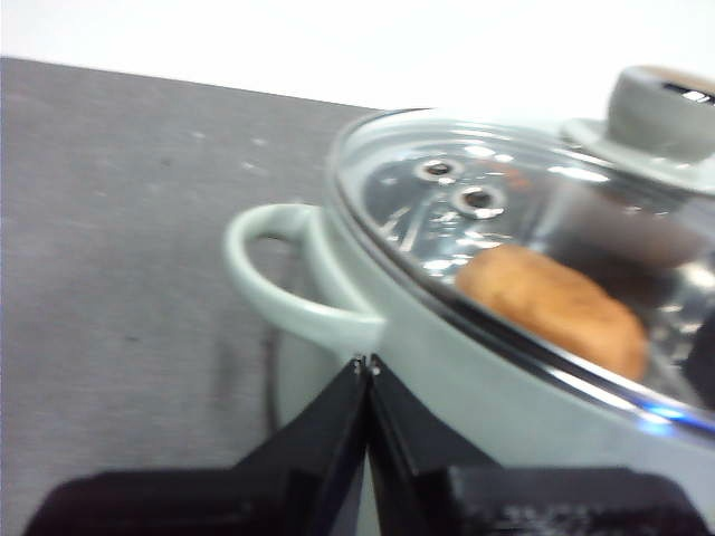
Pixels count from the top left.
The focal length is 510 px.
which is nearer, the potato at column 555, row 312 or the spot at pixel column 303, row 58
potato at column 555, row 312

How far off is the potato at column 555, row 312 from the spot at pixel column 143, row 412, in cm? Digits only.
20.0

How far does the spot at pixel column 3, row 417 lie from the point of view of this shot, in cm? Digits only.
23.3

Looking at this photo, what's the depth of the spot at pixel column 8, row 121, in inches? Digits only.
18.6

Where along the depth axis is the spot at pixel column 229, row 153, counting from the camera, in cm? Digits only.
51.8

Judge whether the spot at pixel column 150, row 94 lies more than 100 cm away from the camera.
no

